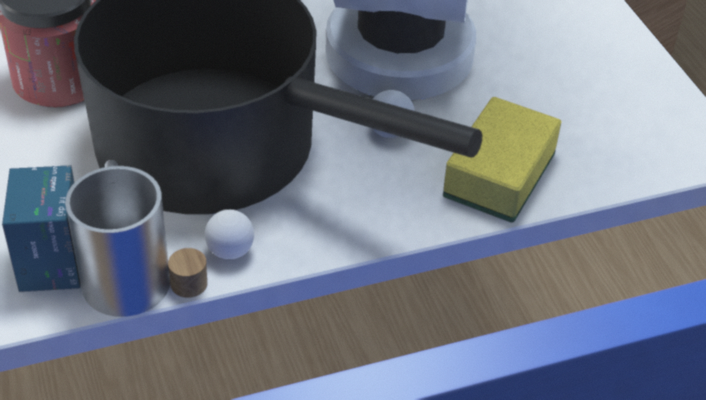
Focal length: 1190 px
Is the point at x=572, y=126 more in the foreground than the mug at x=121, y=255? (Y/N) N
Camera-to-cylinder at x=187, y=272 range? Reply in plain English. Approximately 92.0 cm.
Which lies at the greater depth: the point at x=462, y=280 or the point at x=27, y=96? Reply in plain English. That's the point at x=462, y=280.
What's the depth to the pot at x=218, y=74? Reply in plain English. Roughly 112.8 cm from the viewpoint.
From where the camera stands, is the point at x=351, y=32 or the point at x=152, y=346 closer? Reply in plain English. Going with the point at x=351, y=32.
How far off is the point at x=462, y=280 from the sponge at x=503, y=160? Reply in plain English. Looks like 103.1 cm.
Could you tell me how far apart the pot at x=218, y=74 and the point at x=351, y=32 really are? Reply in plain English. Close to 13.2 cm.
